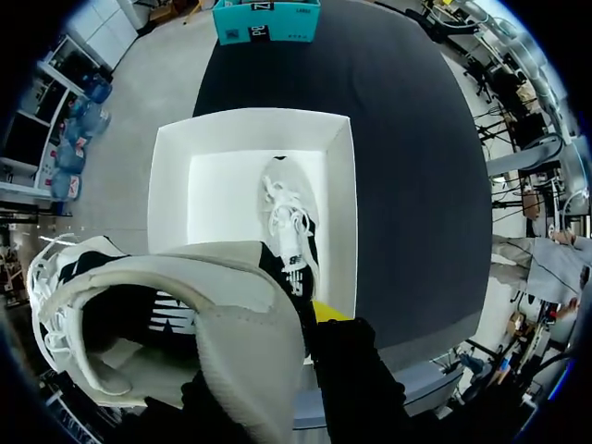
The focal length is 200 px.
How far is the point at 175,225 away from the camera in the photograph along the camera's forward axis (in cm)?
31.5

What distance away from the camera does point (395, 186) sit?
0.408 m

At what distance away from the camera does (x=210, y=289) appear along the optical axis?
2.69 inches

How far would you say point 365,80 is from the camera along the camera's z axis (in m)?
0.407

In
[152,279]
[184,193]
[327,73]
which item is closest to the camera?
[152,279]

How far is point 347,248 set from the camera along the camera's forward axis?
290 millimetres

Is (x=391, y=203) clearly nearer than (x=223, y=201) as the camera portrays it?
No

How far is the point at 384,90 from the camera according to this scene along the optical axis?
1.348ft

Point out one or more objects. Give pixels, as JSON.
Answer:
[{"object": "white-and-black sneaker", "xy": [222, 314]}]

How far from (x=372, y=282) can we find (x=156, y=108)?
3.172 ft

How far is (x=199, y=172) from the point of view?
37.1cm

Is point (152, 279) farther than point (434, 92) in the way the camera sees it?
No

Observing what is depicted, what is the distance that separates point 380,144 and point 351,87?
180mm

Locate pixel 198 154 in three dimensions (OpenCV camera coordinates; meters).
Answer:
(-0.206, -0.157, 0.364)

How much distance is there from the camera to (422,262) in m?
0.414

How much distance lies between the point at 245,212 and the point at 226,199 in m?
0.049

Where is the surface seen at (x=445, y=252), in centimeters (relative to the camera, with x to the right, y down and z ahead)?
(42.1, 7.0, 42.1)

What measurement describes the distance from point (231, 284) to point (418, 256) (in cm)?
47.9
